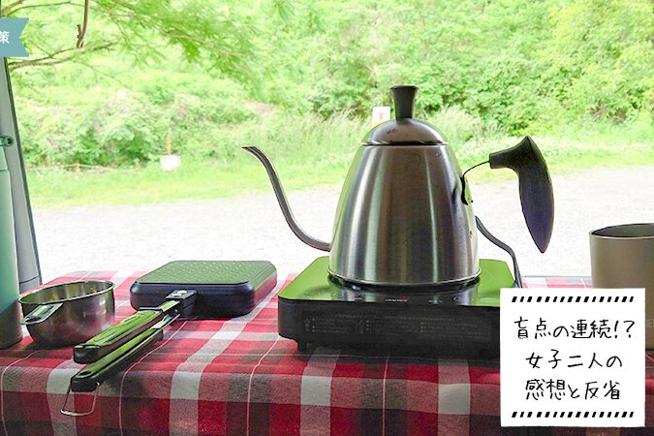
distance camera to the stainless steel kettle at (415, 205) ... 32.3 inches
